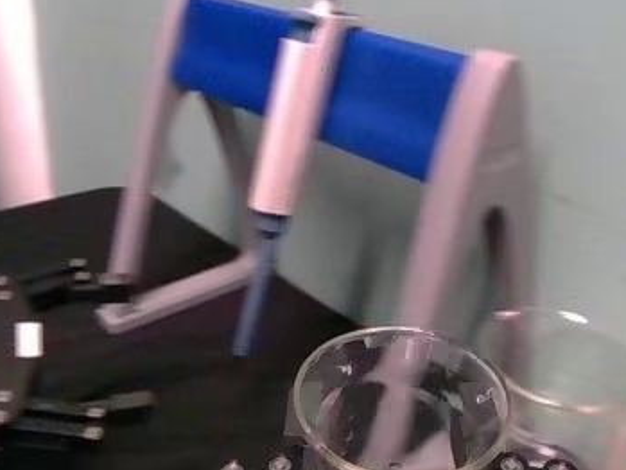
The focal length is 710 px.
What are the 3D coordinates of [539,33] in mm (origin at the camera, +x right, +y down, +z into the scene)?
(135, -121, 408)

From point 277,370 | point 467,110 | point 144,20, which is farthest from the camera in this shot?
point 144,20

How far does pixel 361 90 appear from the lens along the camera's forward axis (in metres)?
0.395

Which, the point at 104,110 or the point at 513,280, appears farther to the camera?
the point at 104,110

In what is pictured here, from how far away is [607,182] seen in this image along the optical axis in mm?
402

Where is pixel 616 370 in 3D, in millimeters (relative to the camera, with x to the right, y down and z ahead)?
(173, 77, 398)

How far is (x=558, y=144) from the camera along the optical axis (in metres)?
0.420

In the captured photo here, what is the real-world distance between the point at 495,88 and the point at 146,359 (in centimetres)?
35.2

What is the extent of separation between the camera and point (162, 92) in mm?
531

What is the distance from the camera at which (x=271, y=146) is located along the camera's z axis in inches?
16.13

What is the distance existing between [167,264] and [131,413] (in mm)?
348

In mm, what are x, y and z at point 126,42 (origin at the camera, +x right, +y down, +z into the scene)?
(-213, -221, 808)

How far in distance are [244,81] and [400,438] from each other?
345 millimetres

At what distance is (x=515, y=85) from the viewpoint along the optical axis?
1.115ft

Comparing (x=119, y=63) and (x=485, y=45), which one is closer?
(x=485, y=45)

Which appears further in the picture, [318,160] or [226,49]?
[318,160]

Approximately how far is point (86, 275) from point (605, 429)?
28.7 centimetres

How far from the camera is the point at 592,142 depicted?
0.402 meters

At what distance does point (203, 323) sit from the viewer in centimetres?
60.5

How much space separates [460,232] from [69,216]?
529 millimetres

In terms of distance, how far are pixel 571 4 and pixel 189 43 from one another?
269 mm

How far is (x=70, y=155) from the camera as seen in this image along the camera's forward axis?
101.9cm

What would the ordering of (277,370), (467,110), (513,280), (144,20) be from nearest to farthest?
(467,110), (513,280), (277,370), (144,20)
